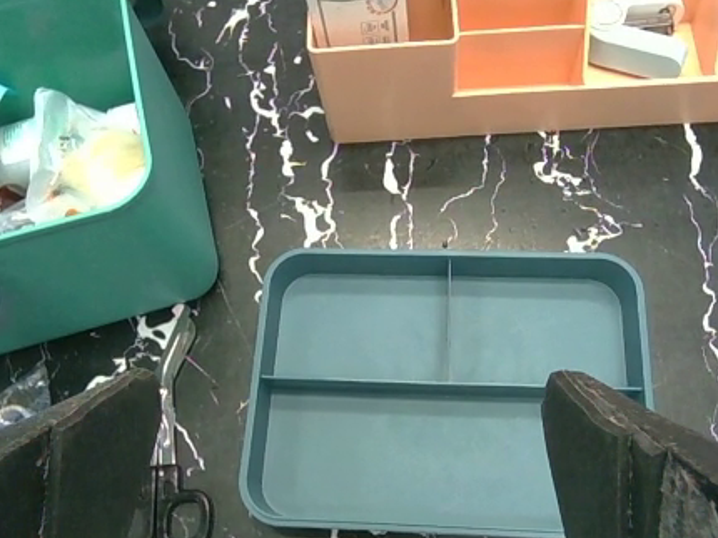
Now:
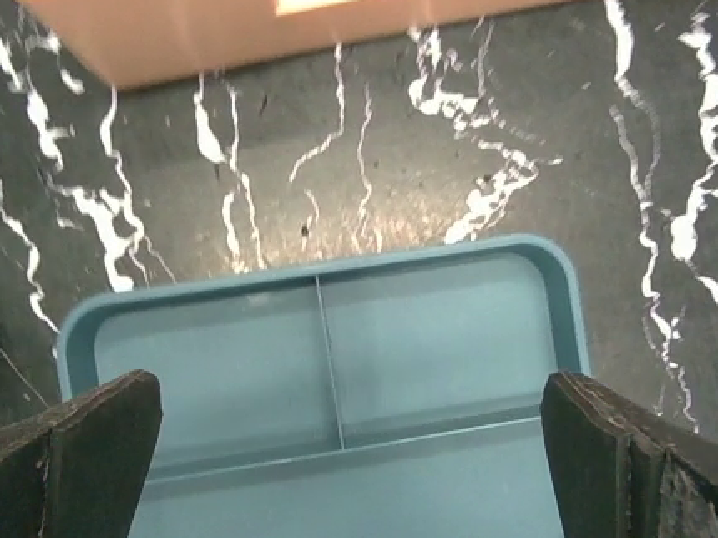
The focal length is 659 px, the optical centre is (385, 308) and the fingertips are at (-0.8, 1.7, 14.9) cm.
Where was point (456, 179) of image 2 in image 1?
[560, 227]
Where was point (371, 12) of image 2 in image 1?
[514, 109]
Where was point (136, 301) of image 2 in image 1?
[319, 254]
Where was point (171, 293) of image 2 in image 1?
[348, 253]
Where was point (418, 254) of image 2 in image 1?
[525, 255]
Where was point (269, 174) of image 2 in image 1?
[427, 206]
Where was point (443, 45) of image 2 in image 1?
[561, 143]
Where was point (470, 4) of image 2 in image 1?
[583, 117]
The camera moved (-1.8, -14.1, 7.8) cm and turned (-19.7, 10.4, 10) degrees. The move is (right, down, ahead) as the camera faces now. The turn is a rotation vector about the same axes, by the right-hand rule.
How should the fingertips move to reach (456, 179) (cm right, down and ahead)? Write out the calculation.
Same point in image 1: (560, 227)
Lens distortion: small
Corrected for the turn = (560, 227) rotated by (19.7, -10.4, -10) degrees = (410, -39)
Disparity in y = -39 - 179 = -218 px
Pixels from centre = -39 - 308 = -347 px
Depth = (focal length * move down - pixels from centre * move ahead) / disparity = (659 * (-14.1) - (-347) * 7.8) / (-218) = (-9291.9 - (-2706.6)) / (-218) = -6585.3 / (-218) = 30.2 cm
Right of the camera = (x - centre x) * depth / focal length = (456 - 385) * 30.2 / 659 = 3.3 cm
Down from the camera = (y - centre y) * depth / focal length = (179 - 308) * 30.2 / 659 = -5.9 cm
From the fingertips = (right, down, depth) - fingertips = (3.3, -5.9, 30.2) - (-0.8, 1.7, 14.9) = (4.1, -7.6, 15.3) cm
If I closed now, would that point be between the fingertips? no
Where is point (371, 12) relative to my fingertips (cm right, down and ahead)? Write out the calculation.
Same point in image 1: (514, 109)
Lens distortion: small
Corrected for the turn = (514, 109) rotated by (19.7, -10.4, -10) degrees = (340, -187)
Disparity in y = -187 - 12 = -199 px
Pixels from centre = -187 - 308 = -495 px
Depth = (focal length * move down - pixels from centre * move ahead) / disparity = (659 * (-14.1) - (-495) * 7.8) / (-199) = (-9291.9 - (-3861)) / (-199) = -5430.9 / (-199) = 27.3 cm
Right of the camera = (x - centre x) * depth / focal length = (371 - 385) * 27.3 / 659 = -0.6 cm
Down from the camera = (y - centre y) * depth / focal length = (12 - 308) * 27.3 / 659 = -12.3 cm
From the fingertips = (right, down, depth) - fingertips = (-0.6, -12.3, 27.3) - (-0.8, 1.7, 14.9) = (0.2, -14.0, 12.4) cm
If I closed now, would that point be between the fingertips? no
